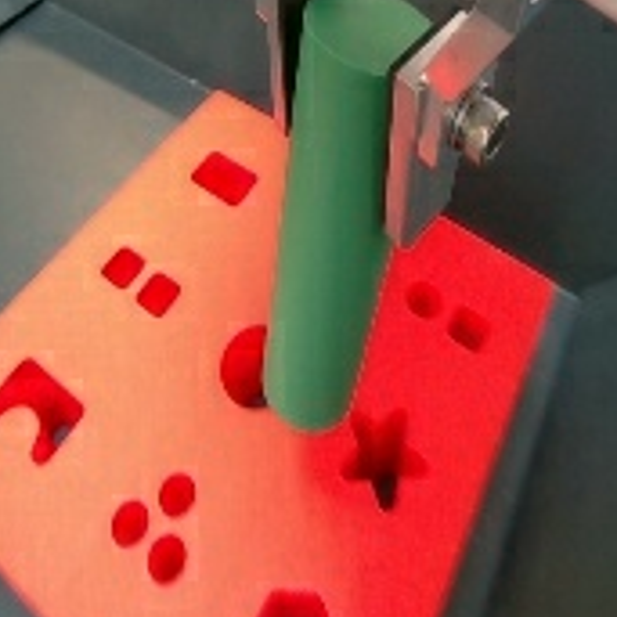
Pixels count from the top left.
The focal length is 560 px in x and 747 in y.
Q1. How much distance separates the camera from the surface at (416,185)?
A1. 12.6 cm

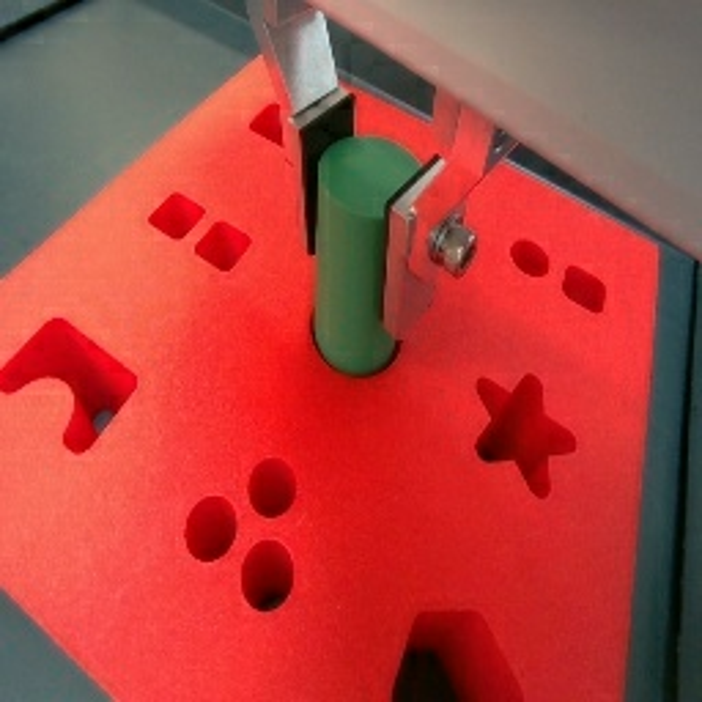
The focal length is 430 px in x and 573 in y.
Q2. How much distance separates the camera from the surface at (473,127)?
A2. 9.2 cm

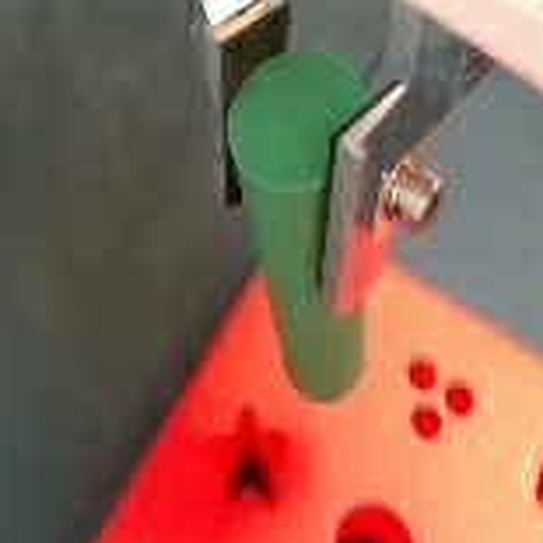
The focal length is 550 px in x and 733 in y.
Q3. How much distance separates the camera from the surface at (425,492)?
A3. 25.1 cm

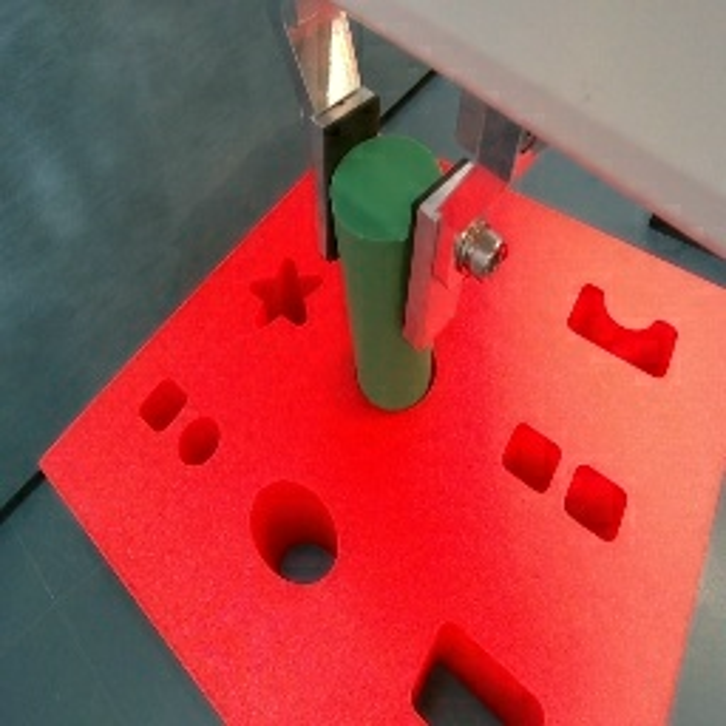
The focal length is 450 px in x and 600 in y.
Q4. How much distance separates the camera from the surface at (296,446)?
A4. 18.4 cm

